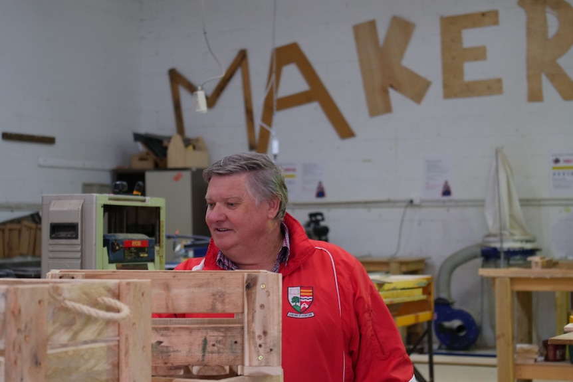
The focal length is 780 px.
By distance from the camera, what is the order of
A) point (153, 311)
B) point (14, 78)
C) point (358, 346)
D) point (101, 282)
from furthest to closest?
point (14, 78), point (358, 346), point (153, 311), point (101, 282)

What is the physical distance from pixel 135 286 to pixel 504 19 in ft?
22.2

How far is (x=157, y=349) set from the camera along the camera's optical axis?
1.96m

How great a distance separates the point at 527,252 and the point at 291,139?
2.77 m

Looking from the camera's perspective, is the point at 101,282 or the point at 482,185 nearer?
the point at 101,282

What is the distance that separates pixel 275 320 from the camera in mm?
1931

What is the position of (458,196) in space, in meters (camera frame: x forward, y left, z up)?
(7.78, -1.72, -0.06)

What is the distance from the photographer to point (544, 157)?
24.7 feet

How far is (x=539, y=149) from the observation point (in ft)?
24.7

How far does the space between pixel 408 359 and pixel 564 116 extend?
558cm

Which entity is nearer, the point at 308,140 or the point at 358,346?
the point at 358,346

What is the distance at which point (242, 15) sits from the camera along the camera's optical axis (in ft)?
28.4

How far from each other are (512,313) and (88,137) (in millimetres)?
4940

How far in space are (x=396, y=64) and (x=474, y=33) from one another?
2.73 ft

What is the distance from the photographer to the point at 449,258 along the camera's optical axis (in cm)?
766

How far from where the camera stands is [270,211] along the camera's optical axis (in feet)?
8.79

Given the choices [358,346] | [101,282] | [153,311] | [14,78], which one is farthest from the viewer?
[14,78]

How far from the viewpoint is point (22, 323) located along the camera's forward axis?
1.43 meters

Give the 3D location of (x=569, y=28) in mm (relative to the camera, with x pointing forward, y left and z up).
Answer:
(7453, -2713, 1556)

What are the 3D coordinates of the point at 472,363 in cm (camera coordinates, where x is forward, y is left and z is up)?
(665, -159, -148)

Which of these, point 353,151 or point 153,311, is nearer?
point 153,311

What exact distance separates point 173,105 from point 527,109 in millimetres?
3924

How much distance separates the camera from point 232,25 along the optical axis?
8711 millimetres
